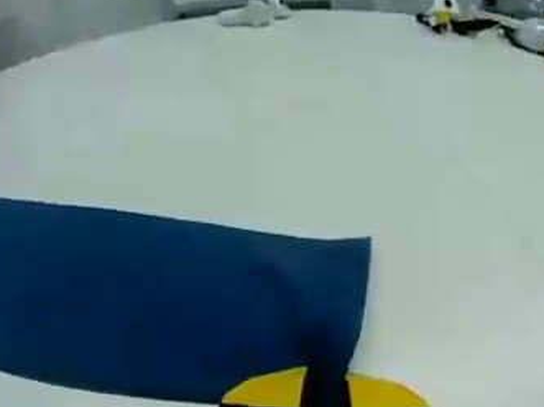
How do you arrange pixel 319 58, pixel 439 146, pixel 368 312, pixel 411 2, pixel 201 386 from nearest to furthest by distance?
pixel 201 386 < pixel 368 312 < pixel 439 146 < pixel 319 58 < pixel 411 2

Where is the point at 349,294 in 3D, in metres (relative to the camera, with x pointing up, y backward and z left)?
(-0.040, -0.146, -0.033)

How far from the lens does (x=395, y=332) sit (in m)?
0.134

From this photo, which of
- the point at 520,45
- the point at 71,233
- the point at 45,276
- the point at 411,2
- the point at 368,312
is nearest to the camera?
the point at 368,312

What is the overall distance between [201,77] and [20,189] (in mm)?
250

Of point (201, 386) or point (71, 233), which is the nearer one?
point (201, 386)

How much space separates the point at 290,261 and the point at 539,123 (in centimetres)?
33.6

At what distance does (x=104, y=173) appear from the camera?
0.812 feet

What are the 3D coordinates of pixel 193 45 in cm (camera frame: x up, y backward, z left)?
(28.3, -56.9, 14.8)

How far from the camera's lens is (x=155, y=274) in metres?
0.164

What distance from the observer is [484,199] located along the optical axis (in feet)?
0.649

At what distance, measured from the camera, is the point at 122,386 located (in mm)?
120

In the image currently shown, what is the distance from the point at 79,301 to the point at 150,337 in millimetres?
48

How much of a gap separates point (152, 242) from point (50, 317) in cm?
7.1

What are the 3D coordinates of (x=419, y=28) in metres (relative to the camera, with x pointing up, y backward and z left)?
(0.419, -0.693, -0.334)

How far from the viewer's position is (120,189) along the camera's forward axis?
228mm

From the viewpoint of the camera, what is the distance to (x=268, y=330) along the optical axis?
13.7 cm

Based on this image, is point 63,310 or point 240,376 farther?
point 63,310

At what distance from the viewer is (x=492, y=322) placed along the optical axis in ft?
0.424

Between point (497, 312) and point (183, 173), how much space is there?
0.210 meters

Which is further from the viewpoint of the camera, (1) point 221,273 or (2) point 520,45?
(2) point 520,45

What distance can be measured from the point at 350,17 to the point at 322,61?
0.467 m

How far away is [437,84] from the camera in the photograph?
14.55 inches
